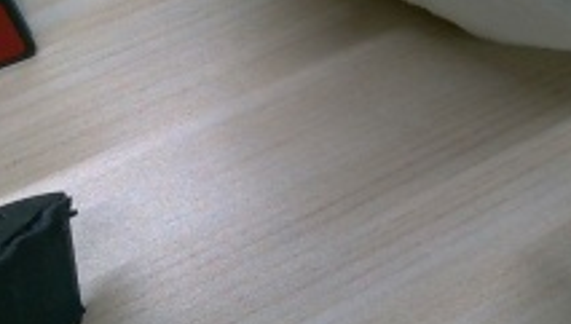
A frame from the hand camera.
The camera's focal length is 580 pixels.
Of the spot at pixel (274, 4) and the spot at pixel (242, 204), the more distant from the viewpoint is the spot at pixel (274, 4).
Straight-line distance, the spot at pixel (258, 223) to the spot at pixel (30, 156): 4.7 cm.
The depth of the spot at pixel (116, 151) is 11.4 cm.
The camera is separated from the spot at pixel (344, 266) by 10.2 cm.
